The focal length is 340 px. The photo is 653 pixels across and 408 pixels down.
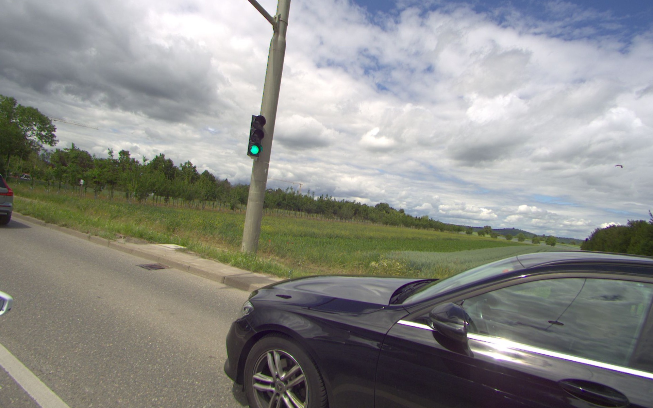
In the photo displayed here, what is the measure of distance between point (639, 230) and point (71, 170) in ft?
185

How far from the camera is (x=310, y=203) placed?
75.2 meters

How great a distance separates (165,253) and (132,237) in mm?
2085

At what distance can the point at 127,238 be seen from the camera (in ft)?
28.6

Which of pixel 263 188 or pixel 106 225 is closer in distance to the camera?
pixel 263 188

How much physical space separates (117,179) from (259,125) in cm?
4162

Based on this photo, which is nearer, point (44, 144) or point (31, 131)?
point (31, 131)

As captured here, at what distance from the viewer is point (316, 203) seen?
2866 inches

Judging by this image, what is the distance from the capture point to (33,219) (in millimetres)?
10674

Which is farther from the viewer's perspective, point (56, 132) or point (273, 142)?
point (56, 132)

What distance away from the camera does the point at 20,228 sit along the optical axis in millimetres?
9257

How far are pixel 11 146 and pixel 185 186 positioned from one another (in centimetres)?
3159

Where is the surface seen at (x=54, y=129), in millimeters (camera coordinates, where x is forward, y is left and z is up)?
(53713, 43742, 12862)

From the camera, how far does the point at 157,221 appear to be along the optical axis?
2084 cm

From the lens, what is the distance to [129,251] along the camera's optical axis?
7.60 meters

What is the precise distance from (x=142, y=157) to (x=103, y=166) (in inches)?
193

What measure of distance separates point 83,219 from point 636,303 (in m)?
12.9

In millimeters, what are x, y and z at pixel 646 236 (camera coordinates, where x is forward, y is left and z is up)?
(24878, -23599, -1667)

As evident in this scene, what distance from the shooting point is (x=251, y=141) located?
714 cm

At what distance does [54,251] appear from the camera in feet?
23.0

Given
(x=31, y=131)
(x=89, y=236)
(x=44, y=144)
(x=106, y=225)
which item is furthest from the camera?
(x=44, y=144)

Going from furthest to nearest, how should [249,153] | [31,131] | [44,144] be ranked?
[44,144] → [31,131] → [249,153]

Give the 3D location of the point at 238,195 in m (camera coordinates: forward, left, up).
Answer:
(55.66, 14.85, 2.77)
